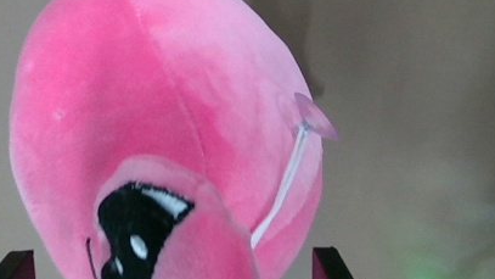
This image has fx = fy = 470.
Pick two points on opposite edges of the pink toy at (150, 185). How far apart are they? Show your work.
Real size ≈ 16.4 cm
Endpoints: (55, 264), (296, 64)
Apparent size = √((296 - 55)² + (264 - 64)²) = 313 px
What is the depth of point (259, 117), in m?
0.235
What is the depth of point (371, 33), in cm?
58.2
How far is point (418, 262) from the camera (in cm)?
79.0
